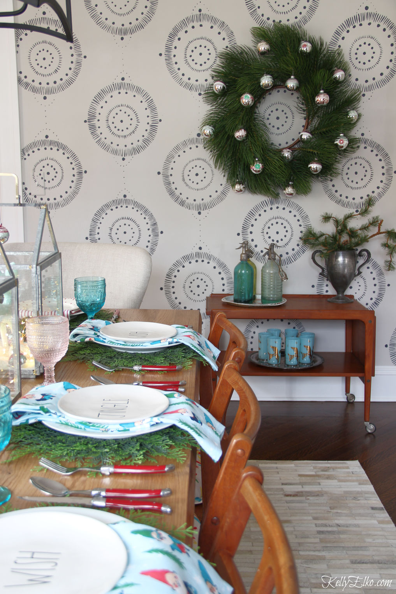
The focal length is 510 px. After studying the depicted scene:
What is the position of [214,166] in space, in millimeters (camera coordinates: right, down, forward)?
(93, -726, 2867)

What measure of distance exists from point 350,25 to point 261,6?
492mm

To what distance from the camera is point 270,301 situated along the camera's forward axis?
8.98 ft

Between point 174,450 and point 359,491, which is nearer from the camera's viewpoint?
point 174,450

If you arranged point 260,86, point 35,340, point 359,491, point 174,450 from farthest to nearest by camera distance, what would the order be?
point 260,86 → point 359,491 → point 35,340 → point 174,450

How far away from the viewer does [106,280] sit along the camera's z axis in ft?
6.89

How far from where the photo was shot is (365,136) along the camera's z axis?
9.37ft

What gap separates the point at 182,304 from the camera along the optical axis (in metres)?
3.02

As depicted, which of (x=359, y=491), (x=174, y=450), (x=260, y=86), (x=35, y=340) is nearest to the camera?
(x=174, y=450)

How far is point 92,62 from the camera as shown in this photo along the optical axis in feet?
9.23

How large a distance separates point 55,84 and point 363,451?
2.49 meters

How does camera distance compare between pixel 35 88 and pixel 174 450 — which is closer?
pixel 174 450

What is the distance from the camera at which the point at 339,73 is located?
2.66 metres

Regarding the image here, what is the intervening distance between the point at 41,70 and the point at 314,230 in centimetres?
176

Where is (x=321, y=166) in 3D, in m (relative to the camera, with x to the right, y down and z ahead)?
(0.65, -0.69, 2.72)

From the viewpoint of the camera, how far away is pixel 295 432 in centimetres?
263

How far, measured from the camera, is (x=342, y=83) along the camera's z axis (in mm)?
2777

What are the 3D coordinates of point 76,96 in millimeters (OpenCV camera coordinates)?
(-673, -1108, 2842)

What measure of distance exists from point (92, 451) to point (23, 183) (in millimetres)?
2442

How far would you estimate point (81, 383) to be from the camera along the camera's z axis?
1.09 meters

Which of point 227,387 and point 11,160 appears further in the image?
point 11,160

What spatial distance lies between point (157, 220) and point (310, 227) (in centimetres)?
87

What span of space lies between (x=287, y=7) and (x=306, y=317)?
65.6 inches
